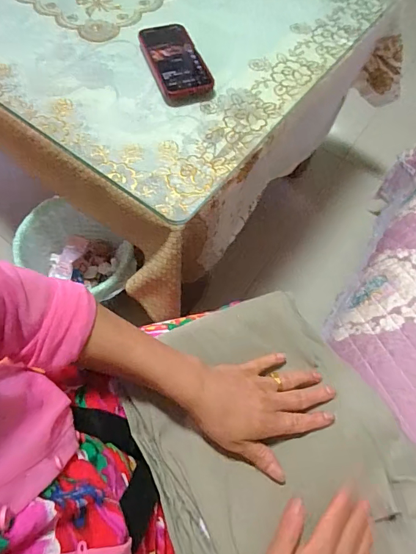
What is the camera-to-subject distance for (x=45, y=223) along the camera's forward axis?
797 millimetres

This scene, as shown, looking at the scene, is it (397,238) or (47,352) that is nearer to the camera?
(47,352)

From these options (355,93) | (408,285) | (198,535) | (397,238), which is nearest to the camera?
(198,535)

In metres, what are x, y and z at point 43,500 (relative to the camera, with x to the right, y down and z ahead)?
(-0.101, 0.132, 0.251)

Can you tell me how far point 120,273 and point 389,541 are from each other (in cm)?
53.9

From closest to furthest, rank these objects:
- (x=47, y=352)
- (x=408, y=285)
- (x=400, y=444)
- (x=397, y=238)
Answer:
(x=47, y=352), (x=400, y=444), (x=408, y=285), (x=397, y=238)

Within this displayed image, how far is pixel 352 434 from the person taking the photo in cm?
45.6

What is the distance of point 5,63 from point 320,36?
0.534 m

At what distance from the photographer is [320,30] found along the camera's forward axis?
68.4 centimetres

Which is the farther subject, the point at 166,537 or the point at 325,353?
the point at 325,353

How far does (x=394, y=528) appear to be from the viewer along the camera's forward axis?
0.426 m

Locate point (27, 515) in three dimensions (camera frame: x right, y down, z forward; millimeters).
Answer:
(-104, 132, 235)

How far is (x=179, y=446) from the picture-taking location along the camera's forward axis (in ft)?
1.376

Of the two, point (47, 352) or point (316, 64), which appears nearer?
point (47, 352)

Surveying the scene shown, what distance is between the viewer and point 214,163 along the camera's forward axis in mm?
531

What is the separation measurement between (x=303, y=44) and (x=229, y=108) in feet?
0.712

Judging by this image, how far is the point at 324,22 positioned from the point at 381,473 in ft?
2.342

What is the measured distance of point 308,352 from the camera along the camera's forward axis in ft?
1.623

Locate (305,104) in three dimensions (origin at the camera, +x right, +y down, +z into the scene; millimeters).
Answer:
(154, -284, 628)

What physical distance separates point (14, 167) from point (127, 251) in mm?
737

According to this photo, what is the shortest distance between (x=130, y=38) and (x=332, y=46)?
13.59 inches

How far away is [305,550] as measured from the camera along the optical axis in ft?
1.230

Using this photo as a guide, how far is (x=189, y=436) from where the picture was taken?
42.4 cm
